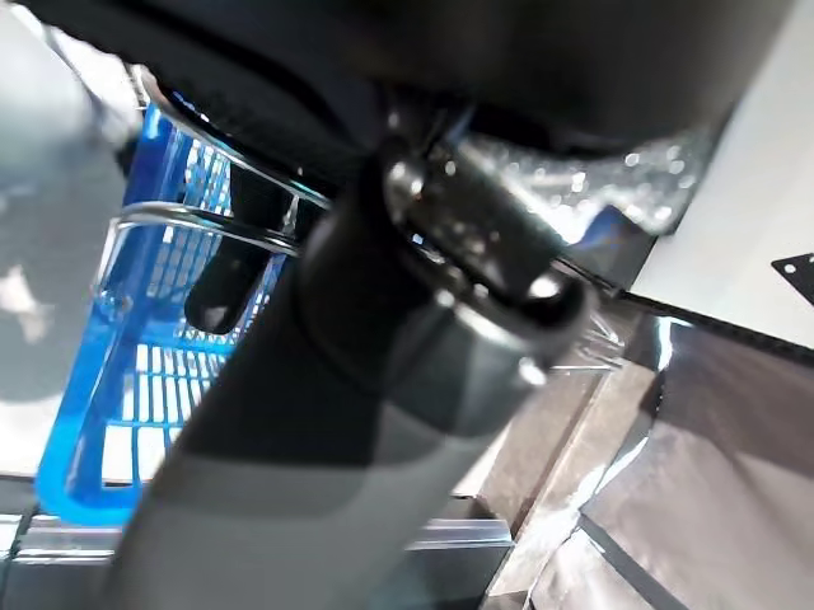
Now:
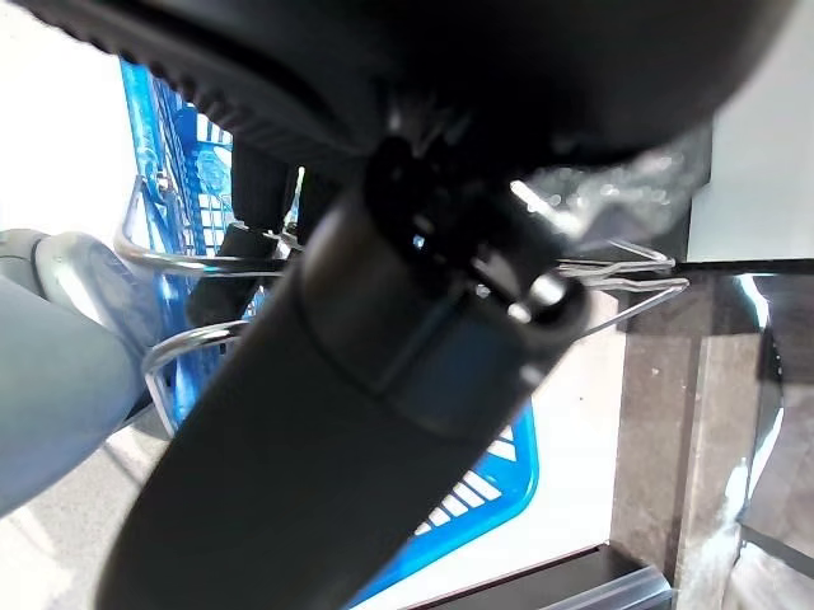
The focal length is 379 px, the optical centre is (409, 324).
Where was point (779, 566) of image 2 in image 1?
[596, 555]
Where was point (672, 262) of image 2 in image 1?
[617, 289]
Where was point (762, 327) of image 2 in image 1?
[659, 368]
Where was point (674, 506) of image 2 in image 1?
[538, 480]
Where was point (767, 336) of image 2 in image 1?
[660, 377]
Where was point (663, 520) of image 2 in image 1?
[525, 489]
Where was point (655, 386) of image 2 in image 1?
[562, 385]
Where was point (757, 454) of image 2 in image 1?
[615, 463]
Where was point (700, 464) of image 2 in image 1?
[571, 453]
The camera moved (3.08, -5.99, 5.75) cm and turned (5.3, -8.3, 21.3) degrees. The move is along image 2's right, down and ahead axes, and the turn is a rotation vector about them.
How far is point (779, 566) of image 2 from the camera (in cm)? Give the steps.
Match in image 1: (596, 555)
Lens distortion: too large to triangulate
Depth ≈ 63.1 cm
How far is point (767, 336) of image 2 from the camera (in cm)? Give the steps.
Match in image 1: (660, 377)
Lens distortion: small
With the camera's turn undone = (660, 377) rotated by (-5.3, 8.3, -21.3) degrees = (758, 302)
Shift in y = 302 - 336 = -34 px
Pixels from centre = 302 - 324 = -22 px
Depth = (focal length * move down - pixels from centre * move ahead) / shift = (379 * (-5.99) - (-22) * 5.75) / (-34) = (-2270.21 - (-126.5)) / (-34) = -2143.71 / (-34) = 63.1 cm
